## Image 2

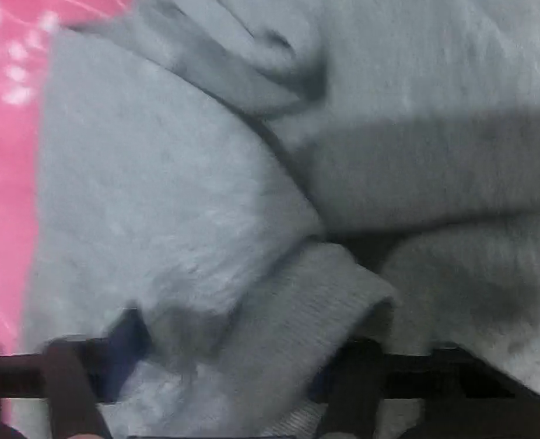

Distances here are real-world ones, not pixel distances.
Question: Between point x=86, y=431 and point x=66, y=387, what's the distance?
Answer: 0.6 inches

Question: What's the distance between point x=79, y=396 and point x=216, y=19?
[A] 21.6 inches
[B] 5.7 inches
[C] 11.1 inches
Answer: B

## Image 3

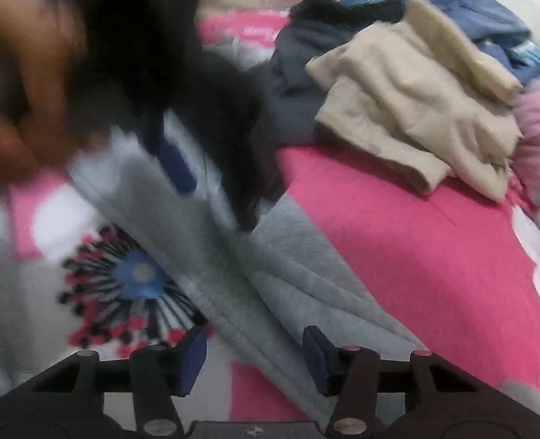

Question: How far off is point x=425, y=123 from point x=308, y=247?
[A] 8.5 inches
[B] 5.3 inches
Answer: A

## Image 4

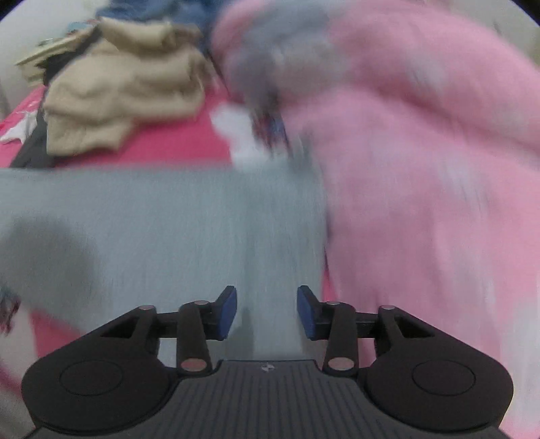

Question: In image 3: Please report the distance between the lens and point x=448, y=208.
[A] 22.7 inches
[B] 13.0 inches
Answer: B

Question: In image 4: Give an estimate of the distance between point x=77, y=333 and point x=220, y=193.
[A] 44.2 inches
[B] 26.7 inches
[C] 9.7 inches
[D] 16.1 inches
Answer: C

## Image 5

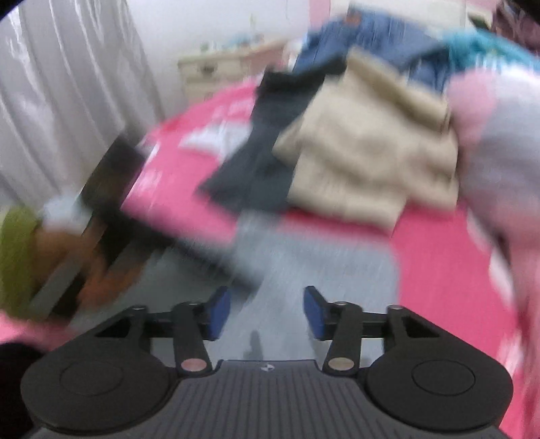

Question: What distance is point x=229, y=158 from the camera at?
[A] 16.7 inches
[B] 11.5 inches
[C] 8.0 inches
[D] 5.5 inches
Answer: A

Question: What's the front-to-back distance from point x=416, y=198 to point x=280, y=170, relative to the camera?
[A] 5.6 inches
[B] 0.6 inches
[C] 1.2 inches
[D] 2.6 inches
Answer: D

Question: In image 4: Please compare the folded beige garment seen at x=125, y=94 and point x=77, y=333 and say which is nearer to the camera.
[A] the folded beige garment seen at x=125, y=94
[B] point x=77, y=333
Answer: B

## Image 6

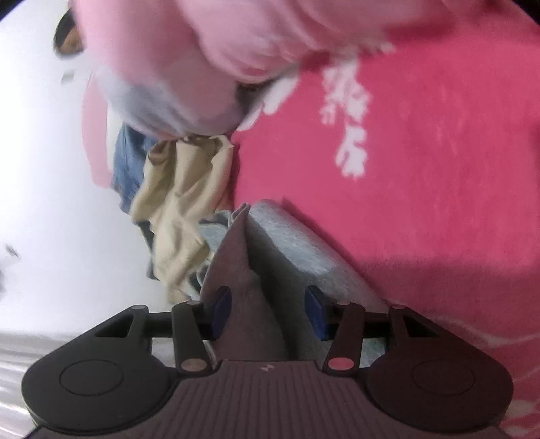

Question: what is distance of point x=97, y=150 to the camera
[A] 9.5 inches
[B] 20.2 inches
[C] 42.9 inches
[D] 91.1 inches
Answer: C

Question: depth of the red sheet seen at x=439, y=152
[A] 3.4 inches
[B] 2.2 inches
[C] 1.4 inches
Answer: A

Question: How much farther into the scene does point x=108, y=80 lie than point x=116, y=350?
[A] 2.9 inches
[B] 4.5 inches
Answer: B

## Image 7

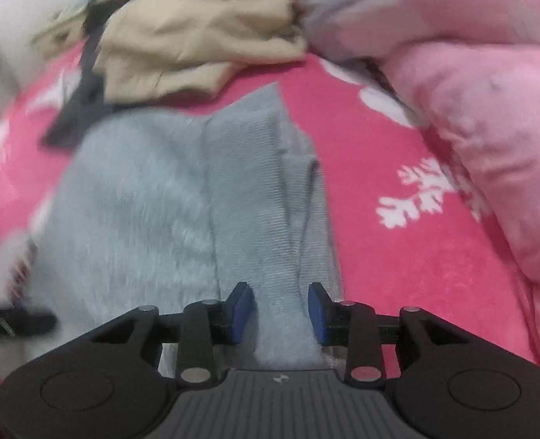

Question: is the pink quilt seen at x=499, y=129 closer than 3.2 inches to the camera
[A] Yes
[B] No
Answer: B

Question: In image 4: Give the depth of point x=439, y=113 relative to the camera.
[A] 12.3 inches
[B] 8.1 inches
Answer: B

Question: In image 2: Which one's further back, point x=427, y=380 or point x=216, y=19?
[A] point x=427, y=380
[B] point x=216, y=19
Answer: B

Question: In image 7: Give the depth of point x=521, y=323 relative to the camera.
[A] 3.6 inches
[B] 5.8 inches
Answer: B

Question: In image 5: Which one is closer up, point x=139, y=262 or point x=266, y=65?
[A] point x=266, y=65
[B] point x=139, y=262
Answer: B

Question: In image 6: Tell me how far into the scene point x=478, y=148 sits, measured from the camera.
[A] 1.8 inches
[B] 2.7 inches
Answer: B

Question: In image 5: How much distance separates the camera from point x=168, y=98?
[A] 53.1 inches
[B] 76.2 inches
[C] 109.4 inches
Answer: A

